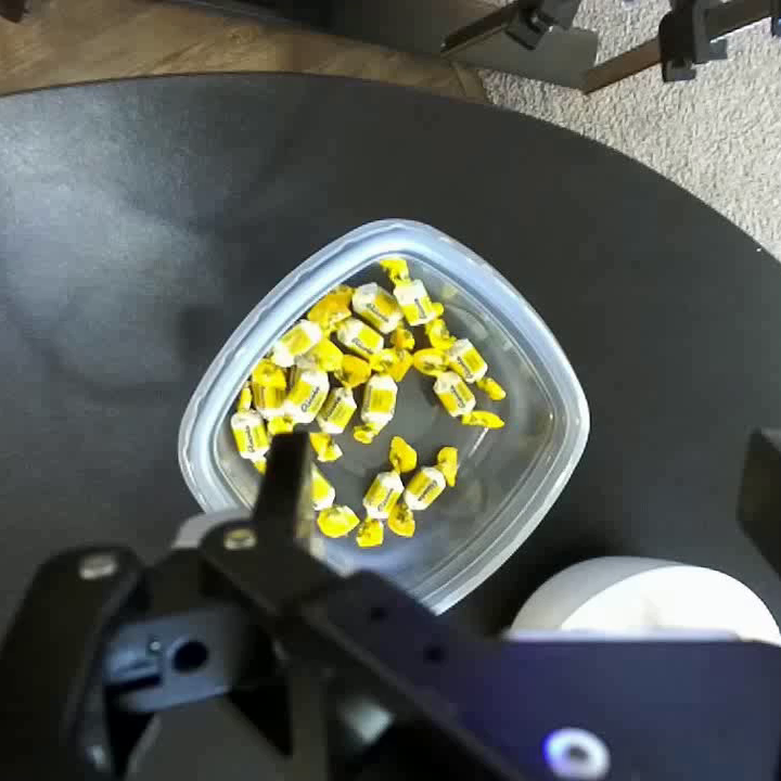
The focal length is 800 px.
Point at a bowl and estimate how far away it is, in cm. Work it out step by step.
Location: (568, 594)
Opposite edges: (529, 597), (763, 601)
Size in the image = sqrt((763 - 529)^2 + (601 - 597)^2) = 234 px
Real size ≈ 12.3 cm
Distance from the camera = focal length * real size / size in the image = 800 * 12.3 / 234 = 42.1 cm
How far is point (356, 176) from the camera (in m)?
0.398
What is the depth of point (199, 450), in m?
0.360
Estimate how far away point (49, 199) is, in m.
0.381
